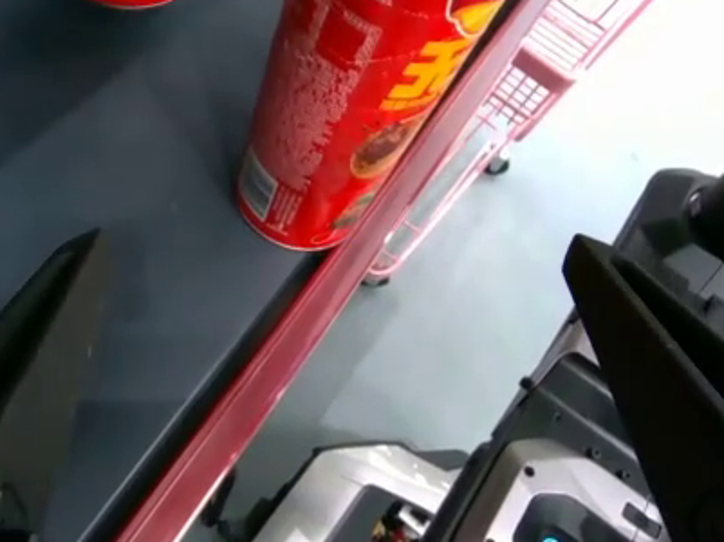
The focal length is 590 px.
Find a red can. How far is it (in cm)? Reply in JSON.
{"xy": [392, 4], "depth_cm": 17.4}
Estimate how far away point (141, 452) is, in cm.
23.8
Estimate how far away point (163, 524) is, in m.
0.24
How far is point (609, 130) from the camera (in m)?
1.74
